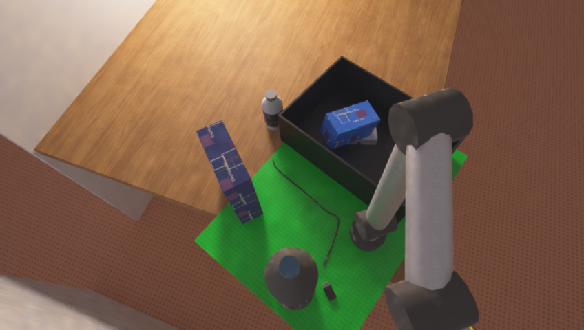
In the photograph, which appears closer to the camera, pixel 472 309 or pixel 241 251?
pixel 472 309

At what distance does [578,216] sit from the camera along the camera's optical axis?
145.7 centimetres

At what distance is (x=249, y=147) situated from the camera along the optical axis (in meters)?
0.904

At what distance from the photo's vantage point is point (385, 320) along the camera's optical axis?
1293 mm

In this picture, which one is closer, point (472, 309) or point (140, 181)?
point (472, 309)

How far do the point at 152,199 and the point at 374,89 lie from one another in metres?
1.183

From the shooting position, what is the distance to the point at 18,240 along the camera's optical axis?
4.886 ft

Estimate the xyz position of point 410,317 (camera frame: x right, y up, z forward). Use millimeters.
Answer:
(114, -147, 311)

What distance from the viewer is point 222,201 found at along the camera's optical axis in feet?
2.736

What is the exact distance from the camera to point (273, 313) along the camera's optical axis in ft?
4.322

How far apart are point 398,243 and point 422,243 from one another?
0.463m

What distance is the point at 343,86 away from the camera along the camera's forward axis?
3.175 ft

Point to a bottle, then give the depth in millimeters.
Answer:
[271, 109], 844 millimeters

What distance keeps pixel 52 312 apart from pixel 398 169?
873 millimetres

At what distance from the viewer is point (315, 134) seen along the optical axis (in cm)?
91.2

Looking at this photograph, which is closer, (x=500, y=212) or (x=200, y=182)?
(x=200, y=182)

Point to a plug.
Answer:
[329,291]

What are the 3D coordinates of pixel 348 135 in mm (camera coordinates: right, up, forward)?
(140, 73, 804)

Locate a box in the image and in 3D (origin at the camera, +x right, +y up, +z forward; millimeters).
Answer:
(230,171), at (-120, -13, 627)

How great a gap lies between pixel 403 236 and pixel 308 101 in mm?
426
